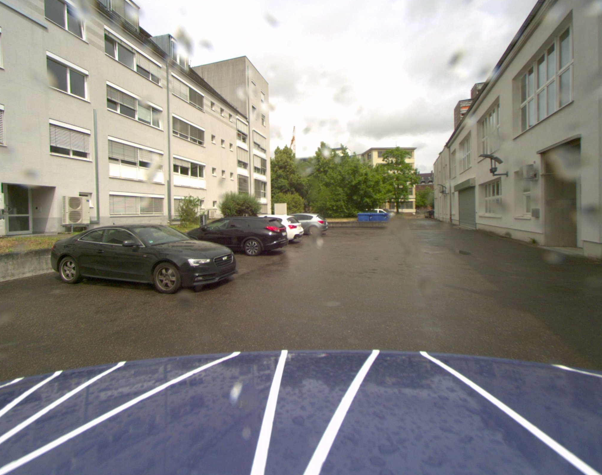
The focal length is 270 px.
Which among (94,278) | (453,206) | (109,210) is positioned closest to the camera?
(94,278)

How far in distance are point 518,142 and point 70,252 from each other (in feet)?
55.1

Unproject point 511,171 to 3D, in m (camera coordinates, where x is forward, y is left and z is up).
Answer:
(13.28, -9.92, 3.16)

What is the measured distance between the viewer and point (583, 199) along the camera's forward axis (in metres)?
8.18

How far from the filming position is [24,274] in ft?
21.2

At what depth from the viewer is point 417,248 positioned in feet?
38.1

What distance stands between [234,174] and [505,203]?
22642 millimetres

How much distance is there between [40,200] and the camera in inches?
465

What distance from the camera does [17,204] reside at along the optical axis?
12286mm

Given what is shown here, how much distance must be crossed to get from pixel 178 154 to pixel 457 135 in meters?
24.8

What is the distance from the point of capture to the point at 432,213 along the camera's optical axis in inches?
1911

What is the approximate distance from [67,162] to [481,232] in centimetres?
2275

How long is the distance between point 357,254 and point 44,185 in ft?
45.0

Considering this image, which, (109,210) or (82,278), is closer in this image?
(82,278)

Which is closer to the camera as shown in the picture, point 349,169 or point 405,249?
point 405,249

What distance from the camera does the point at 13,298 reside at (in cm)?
540

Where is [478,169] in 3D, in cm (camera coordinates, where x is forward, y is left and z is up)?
(1902, -1206, 469)

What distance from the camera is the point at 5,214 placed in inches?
436

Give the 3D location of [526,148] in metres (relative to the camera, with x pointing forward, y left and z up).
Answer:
(11.59, -9.29, 3.73)

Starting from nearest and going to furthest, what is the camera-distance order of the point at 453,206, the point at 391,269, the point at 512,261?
the point at 391,269, the point at 512,261, the point at 453,206

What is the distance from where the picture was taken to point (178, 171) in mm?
19673

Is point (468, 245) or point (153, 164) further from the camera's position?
point (153, 164)

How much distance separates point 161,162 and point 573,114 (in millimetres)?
20281
